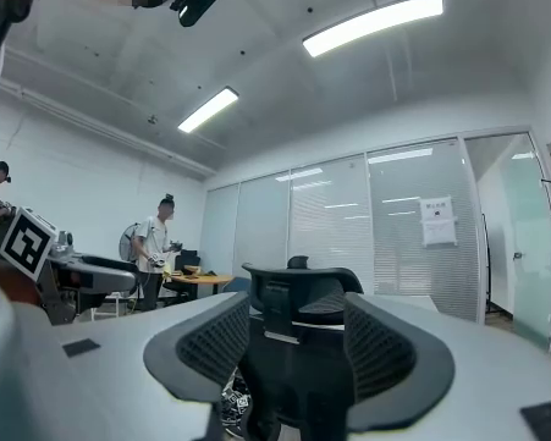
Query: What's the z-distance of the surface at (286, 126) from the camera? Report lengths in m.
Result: 2.690 meters
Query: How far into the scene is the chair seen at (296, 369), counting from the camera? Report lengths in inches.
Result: 15.8 inches
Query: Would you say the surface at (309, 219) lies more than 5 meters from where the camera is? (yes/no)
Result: No
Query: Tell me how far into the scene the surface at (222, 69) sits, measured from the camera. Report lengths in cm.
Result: 214.0 centimeters
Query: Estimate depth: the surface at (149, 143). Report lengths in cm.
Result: 274.0 centimeters
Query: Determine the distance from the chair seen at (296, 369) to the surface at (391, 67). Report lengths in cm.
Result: 236.6 centimeters
